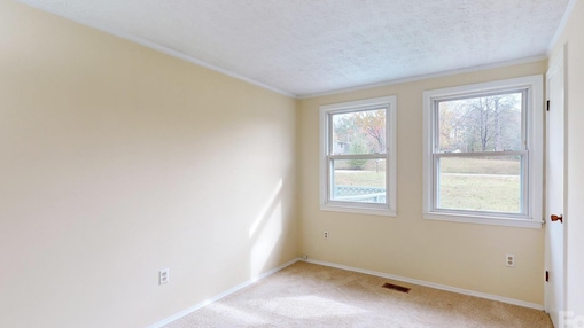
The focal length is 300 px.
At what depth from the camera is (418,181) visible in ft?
10.7

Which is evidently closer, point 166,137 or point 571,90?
point 571,90

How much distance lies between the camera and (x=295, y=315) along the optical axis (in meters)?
2.63

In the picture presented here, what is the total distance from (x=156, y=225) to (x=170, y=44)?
1.52 m

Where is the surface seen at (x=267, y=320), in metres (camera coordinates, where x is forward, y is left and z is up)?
(2.56, 0.20, -1.37)

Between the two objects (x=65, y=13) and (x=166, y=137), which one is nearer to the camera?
(x=65, y=13)

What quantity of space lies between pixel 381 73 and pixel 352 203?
1.65 m

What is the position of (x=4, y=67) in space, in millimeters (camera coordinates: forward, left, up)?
(1842, 1660, 558)

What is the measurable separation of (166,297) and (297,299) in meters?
1.21

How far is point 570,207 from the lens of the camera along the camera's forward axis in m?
1.77

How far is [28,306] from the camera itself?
1887 mm

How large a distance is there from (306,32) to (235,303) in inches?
100

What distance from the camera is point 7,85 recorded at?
1.85m

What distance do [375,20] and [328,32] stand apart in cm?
37

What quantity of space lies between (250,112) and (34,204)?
82.8 inches

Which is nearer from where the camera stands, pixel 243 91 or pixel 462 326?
pixel 462 326

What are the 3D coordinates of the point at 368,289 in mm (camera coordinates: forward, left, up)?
(3139, -849, -1374)

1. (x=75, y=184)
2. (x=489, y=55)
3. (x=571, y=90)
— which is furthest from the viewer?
(x=489, y=55)

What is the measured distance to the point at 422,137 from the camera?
3230 mm

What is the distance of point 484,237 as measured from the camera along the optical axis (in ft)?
9.41

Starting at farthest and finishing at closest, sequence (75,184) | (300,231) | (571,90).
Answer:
(300,231) > (75,184) > (571,90)

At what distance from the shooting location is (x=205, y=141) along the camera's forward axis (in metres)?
2.98

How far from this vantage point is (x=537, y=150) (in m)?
2.59
